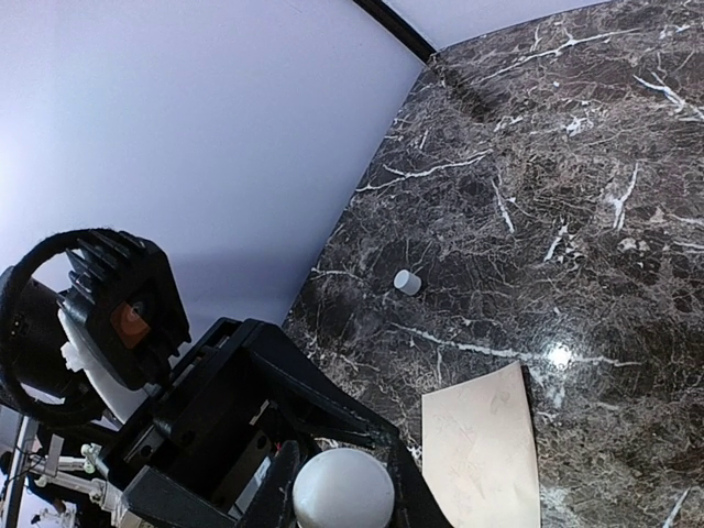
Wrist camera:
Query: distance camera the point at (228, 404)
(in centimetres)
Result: Close to 15.7 cm.
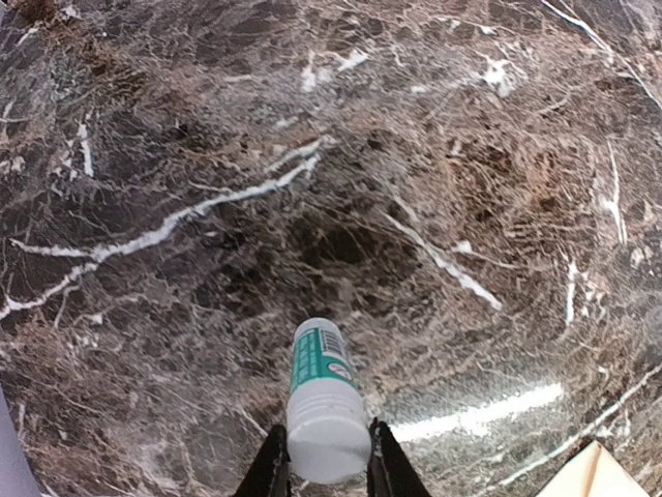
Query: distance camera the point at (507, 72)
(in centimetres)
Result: Close to 18.4 cm.
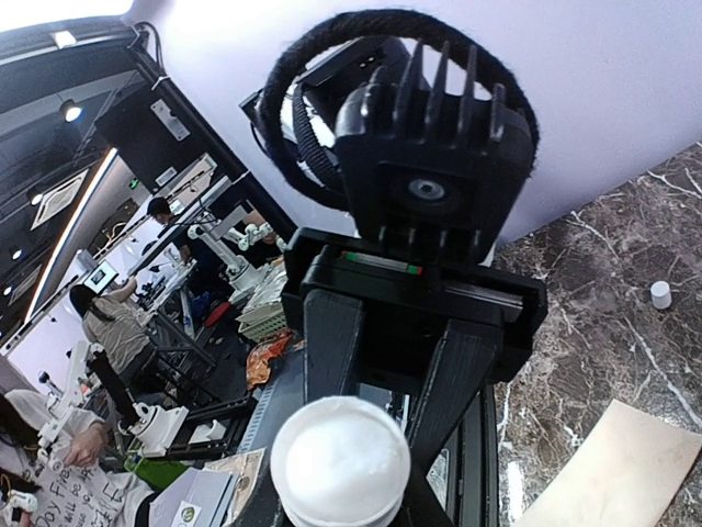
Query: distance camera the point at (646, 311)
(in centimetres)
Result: Close to 32.8 cm.
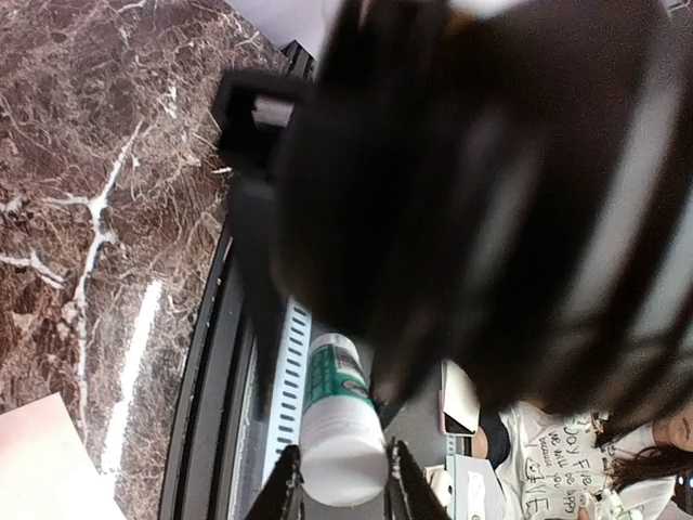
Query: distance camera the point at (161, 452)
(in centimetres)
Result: Close to 21.8 cm.
